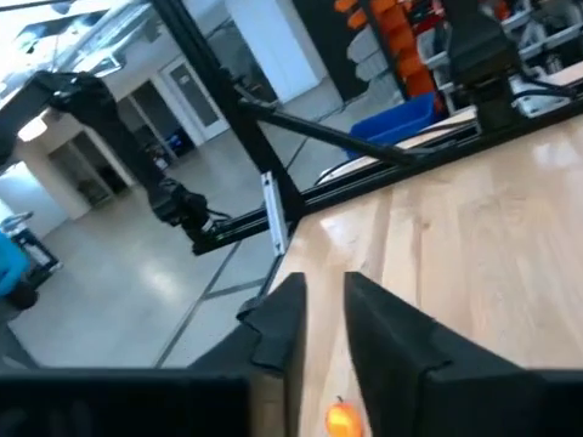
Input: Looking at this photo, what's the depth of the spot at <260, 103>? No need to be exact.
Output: about 0.64 metres
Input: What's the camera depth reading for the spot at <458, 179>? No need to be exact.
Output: about 0.55 metres
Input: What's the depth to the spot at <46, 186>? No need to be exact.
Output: about 5.02 metres
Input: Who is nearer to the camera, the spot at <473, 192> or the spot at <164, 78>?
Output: the spot at <473, 192>
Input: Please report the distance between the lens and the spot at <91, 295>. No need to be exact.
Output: about 4.09 metres
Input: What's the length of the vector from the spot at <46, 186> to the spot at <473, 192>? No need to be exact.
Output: about 5.68 metres
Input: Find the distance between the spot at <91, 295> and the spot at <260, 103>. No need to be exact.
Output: about 4.15 metres
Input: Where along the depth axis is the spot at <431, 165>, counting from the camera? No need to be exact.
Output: about 0.62 metres
